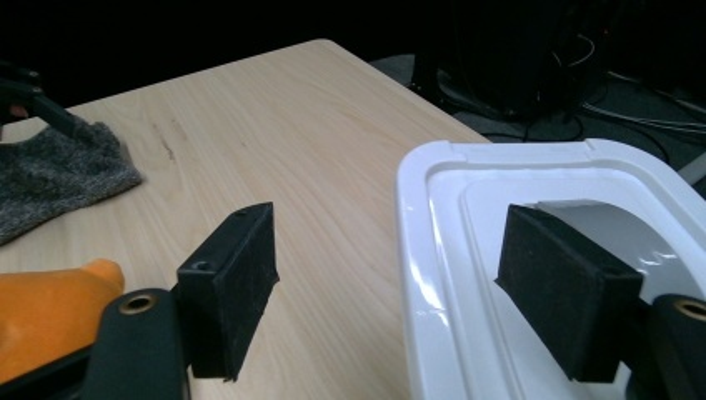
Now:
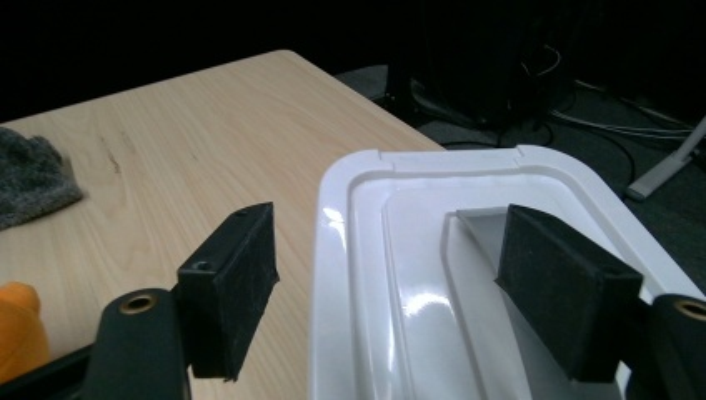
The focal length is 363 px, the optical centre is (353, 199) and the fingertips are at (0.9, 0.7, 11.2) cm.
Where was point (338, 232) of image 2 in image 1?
[421, 220]
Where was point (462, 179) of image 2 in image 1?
[533, 171]
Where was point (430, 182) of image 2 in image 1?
[502, 174]
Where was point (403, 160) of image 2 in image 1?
[475, 152]
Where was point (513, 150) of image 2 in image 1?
[582, 144]
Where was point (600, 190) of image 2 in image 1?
[677, 185]
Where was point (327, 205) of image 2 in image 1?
[406, 194]
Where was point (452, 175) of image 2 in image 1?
[523, 167]
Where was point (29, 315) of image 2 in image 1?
[117, 288]
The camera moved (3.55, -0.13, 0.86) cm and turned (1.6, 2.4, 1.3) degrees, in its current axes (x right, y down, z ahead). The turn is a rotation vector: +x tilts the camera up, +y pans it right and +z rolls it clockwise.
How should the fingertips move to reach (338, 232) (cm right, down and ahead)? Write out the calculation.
Match in image 1: (421, 220)
Lens distortion: small
Corrected for the turn = (421, 220) rotated by (-1.6, -2.4, -1.3) degrees = (406, 229)
Parallax in x = 406 - 338 = 68 px
Pixels from centre = 406 - 353 = 53 px
Depth = (focal length · move right - pixels from centre · move ahead) / parallax = (363 · 3.55 - 53 · 0.86) / 68 = (1288.65 - 45.58) / 68 = 1243.07 / 68 = 18.3 cm
Right of the camera = (x - centre x) · depth / focal length = (338 - 353) · 18.3 / 363 = -0.8 cm
Down from the camera = (y - centre y) · depth / focal length = (232 - 199) · 18.3 / 363 = 1.7 cm
Offset = (right, down, depth) - fingertips = (-0.8, 1.7, 18.3) - (0.9, 0.7, 11.2) = (-1.7, 1.0, 7.1) cm
If I closed now, would that point be between the fingertips? no
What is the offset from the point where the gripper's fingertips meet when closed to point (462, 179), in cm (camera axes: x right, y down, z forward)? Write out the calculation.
Match in image 1: (533, 171)
Lens distortion: small
Corrected for the turn = (533, 171) rotated by (-1.6, -2.4, -1.3) degrees = (514, 178)
Parallax in x = 514 - 462 = 52 px
Pixels from centre = 514 - 353 = 161 px
Depth = (focal length · move right - pixels from centre · move ahead) / parallax = (363 · 3.55 - 161 · 0.86) / 52 = (1288.65 - 138.46) / 52 = 1150.19 / 52 = 22.1 cm
Right of the camera = (x - centre x) · depth / focal length = (462 - 353) · 22.1 / 363 = 6.6 cm
Down from the camera = (y - centre y) · depth / focal length = (179 - 199) · 22.1 / 363 = -1.2 cm
Offset = (right, down, depth) - fingertips = (6.6, -1.2, 22.1) - (0.9, 0.7, 11.2) = (5.7, -1.9, 10.9) cm
If I closed now, would that point be between the fingertips? no
